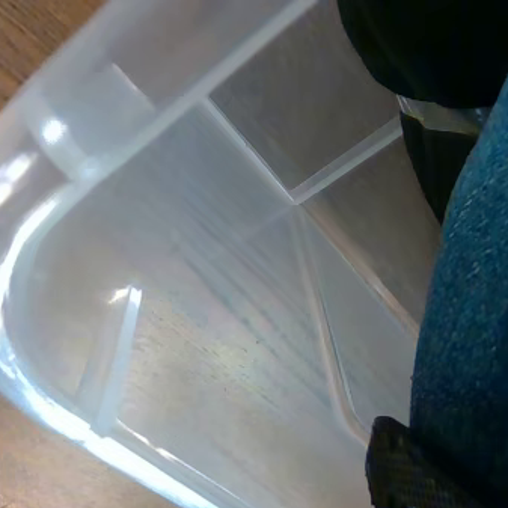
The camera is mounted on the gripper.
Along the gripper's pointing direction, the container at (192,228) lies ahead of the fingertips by 4.8 in.
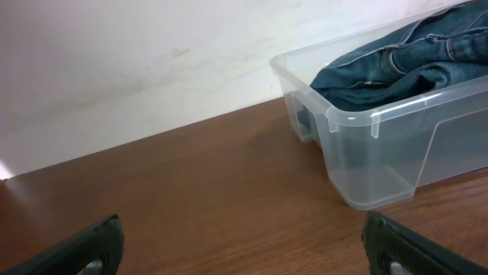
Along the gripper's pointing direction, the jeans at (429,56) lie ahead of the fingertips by 6.3 in.
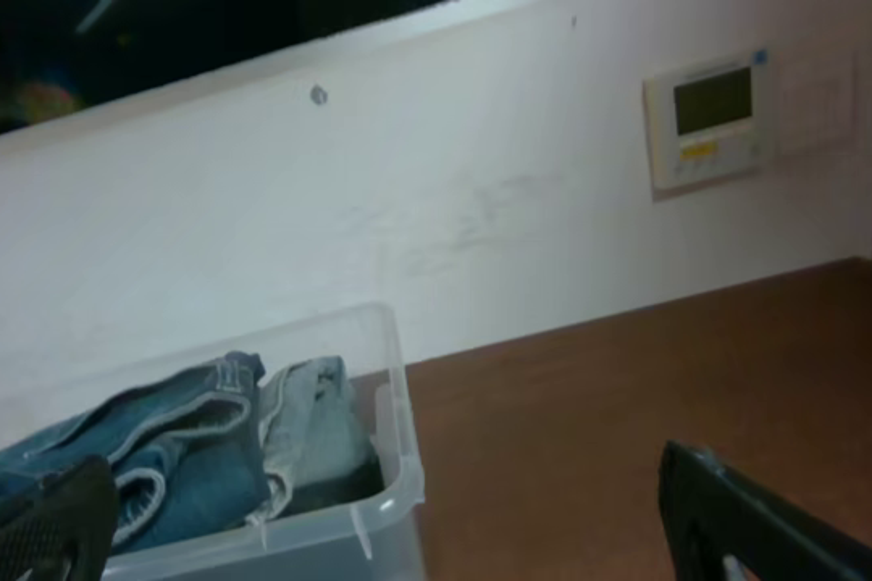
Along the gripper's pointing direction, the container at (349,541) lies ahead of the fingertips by 3.9 in.
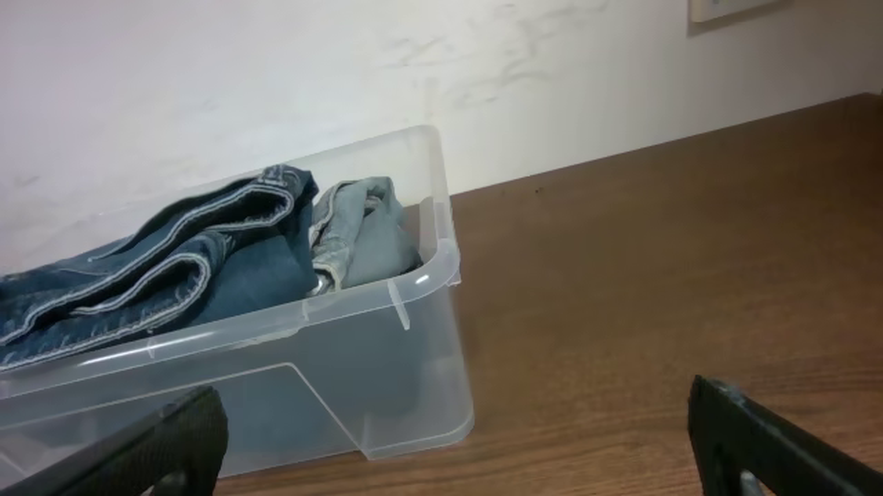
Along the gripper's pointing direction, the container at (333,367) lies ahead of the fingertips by 4.8 in.
